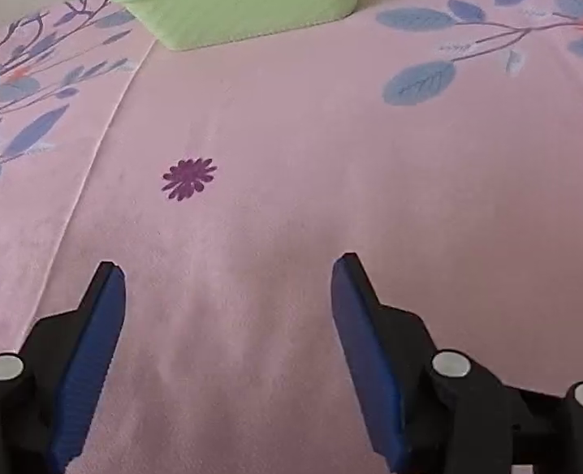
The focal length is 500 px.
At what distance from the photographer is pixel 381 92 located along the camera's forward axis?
224 mm

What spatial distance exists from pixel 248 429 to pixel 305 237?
7.2 centimetres

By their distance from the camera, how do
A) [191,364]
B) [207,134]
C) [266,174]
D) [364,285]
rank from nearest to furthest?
[364,285]
[191,364]
[266,174]
[207,134]

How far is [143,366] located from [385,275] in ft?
0.283

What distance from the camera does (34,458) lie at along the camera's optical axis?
64 mm

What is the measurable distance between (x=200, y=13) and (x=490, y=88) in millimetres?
175

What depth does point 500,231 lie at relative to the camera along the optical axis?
161mm

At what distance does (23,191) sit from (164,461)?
6.96 inches

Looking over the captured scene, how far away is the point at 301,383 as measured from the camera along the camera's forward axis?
0.481 ft

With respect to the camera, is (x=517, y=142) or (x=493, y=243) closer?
(x=493, y=243)

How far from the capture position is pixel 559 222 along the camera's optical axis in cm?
15.6

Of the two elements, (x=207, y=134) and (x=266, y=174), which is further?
(x=207, y=134)

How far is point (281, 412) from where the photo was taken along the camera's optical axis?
142 mm

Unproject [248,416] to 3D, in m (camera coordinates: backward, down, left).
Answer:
(-0.143, 0.054, 0.011)

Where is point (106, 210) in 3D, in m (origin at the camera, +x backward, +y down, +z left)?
(-0.217, -0.011, 0.084)

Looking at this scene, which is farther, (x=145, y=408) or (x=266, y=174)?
(x=266, y=174)

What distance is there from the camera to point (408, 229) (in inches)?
6.80

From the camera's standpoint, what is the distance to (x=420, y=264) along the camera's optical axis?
0.162 m

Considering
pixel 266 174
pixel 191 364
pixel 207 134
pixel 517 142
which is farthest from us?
pixel 207 134

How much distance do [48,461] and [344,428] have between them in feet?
0.289

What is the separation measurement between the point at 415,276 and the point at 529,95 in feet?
0.341

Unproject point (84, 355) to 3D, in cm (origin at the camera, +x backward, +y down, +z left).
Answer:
(-8.7, 2.4, 3.8)

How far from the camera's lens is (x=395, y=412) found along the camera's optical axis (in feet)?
0.256
